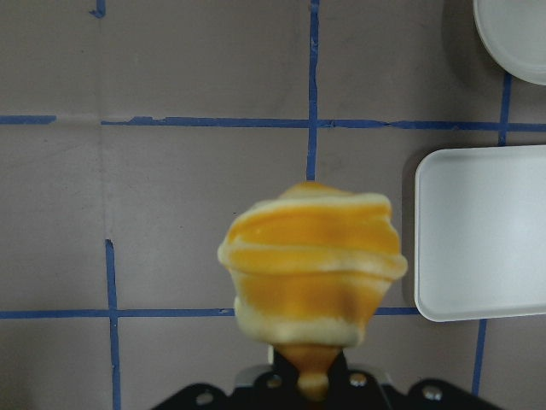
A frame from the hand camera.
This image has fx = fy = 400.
Going by the picture from the wrist, should the gripper shift up or shift down to point at the plate at pixel (480, 196)? Up
Do I correct left or right to get aligned with the plate at pixel (480, 196)? Right
Measured only along the gripper's pointing direction, how far away from the fingertips is the plate at pixel (480, 196)? About 13.4 inches
